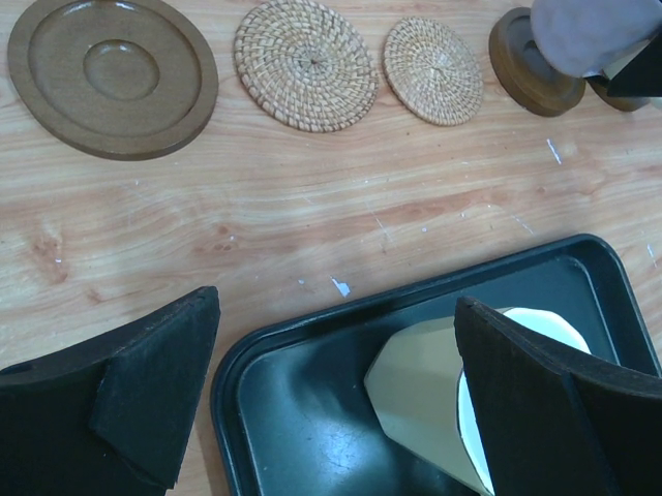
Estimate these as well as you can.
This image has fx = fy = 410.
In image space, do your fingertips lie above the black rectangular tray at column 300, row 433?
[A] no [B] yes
[B] yes
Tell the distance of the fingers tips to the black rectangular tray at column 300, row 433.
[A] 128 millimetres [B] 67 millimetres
[A] 128 millimetres
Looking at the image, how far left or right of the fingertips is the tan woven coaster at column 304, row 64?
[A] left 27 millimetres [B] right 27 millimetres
[A] left 27 millimetres
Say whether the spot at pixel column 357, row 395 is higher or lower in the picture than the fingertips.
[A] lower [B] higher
[A] lower
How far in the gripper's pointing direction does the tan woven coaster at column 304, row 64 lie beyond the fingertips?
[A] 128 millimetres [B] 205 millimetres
[B] 205 millimetres
